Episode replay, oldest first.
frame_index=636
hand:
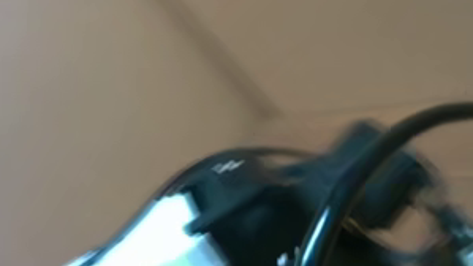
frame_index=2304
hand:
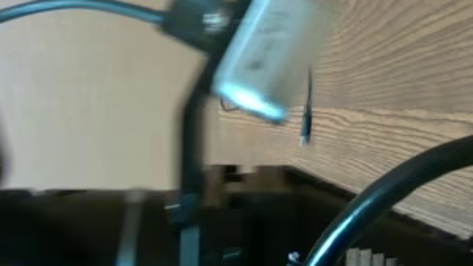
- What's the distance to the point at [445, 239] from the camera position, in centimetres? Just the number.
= 16.3
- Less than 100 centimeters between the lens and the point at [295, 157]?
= yes
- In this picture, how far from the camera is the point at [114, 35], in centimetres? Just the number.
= 95.9
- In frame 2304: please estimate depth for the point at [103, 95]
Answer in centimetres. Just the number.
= 95.9
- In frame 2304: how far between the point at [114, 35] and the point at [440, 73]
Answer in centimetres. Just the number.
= 69.9
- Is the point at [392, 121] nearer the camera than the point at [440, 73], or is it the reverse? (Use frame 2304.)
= point at [440, 73]
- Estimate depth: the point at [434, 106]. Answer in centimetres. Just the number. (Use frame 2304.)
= 39.2
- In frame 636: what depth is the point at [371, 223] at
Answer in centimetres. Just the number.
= 35.2
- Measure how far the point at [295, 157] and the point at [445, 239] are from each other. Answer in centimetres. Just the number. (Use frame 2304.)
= 50.2
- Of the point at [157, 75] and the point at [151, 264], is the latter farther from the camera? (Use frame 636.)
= no
